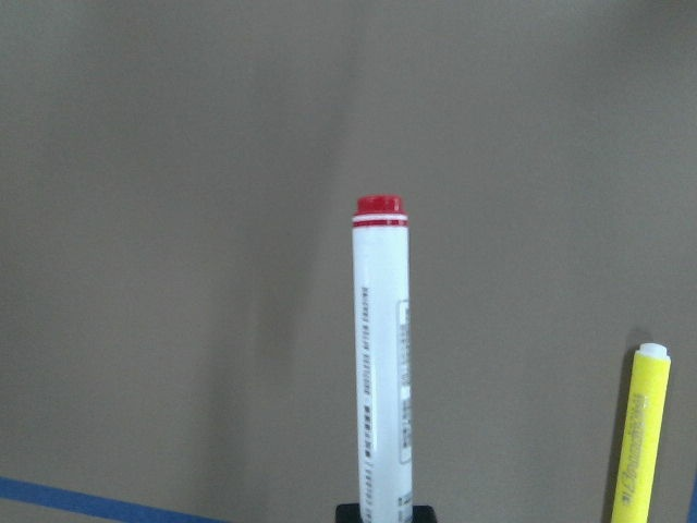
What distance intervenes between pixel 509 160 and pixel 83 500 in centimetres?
26.2

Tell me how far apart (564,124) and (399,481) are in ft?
0.648

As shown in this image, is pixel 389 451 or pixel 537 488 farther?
pixel 537 488

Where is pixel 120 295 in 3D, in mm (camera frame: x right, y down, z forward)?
(-108, 15, 239)

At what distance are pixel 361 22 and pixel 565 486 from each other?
0.251 m

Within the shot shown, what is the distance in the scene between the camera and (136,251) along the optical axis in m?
0.239

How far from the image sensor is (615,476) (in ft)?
0.833

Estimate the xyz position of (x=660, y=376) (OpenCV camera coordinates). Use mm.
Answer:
(151, 55, 245)

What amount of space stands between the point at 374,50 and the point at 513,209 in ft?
0.338

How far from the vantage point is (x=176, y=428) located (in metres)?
0.241

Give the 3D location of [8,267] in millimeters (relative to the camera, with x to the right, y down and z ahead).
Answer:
(-159, 2, 236)

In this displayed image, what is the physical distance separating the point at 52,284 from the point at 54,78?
0.316 feet

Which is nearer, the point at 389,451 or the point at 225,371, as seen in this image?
the point at 389,451

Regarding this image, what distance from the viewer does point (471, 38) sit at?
24.6cm

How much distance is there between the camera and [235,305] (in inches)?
9.53

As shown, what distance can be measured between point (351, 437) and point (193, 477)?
0.255ft

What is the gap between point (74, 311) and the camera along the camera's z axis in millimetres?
238

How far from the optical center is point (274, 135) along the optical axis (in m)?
0.242

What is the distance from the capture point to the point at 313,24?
0.795 feet

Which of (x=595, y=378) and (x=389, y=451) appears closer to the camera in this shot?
(x=389, y=451)

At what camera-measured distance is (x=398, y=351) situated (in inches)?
4.94
